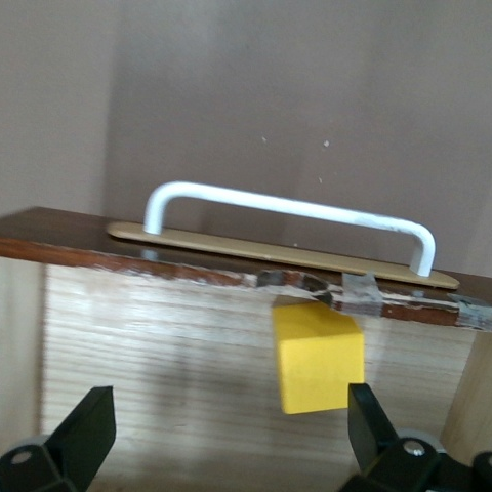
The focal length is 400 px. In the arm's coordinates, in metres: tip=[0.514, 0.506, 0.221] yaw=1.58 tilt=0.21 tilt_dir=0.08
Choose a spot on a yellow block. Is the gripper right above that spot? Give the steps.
Yellow block: at (319, 340)
Spot straight below the gripper: (238, 290)
Gap right in the picture: about 0.045 m
Gap up in the picture: about -0.009 m
Picture right, in the arm's axes = (cos(yaw), sin(yaw)) = (cos(1.58), sin(1.58)) = (-0.009, 1.000)
Picture up, in the arm's axes = (-sin(yaw), cos(yaw)) = (-1.000, -0.009)
Move = gap right * picture right + gap up * picture up = 0.045 * (-0.009, 1.000) + (-0.009) * (-1.000, -0.009) = (0.009, 0.045) m
New position = tip + move = (0.514, 0.506) + (0.009, 0.045) = (0.523, 0.551) m
Length of the move = sqrt(0.009^2 + 0.045^2) = 0.046 m
Lined up (within 0.02 m)? 0.046 >= 0.02, so no
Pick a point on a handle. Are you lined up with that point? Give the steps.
Handle: at (166, 192)
Spot straight below the gripper: (238, 290)
Gap right in the picture: about -0.035 m
Gap up in the picture: about 0.070 m
Picture right, in the arm's axes = (cos(yaw), sin(yaw)) = (cos(1.58), sin(1.58)) = (-0.009, 1.000)
Picture up, in the arm's axes = (-sin(yaw), cos(yaw)) = (-1.000, -0.009)
Move = gap right * picture right + gap up * picture up = -0.035 * (-0.009, 1.000) + 0.070 * (-1.000, -0.009) = (-0.070, -0.036) m
New position = tip + move = (0.514, 0.506) + (-0.070, -0.036) = (0.444, 0.470) m
Length of the move = sqrt((-0.070)^2 + (-0.036)^2) = 0.079 m
Lined up (within 0.02 m)? 0.079 >= 0.02, so no
